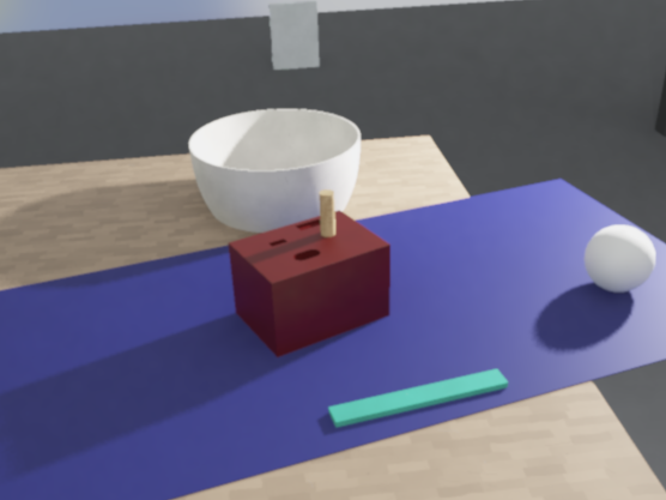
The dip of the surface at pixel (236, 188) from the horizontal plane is 85°.
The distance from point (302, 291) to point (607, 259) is 26 cm.
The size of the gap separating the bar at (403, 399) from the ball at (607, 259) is 14 cm.
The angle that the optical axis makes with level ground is 29°.
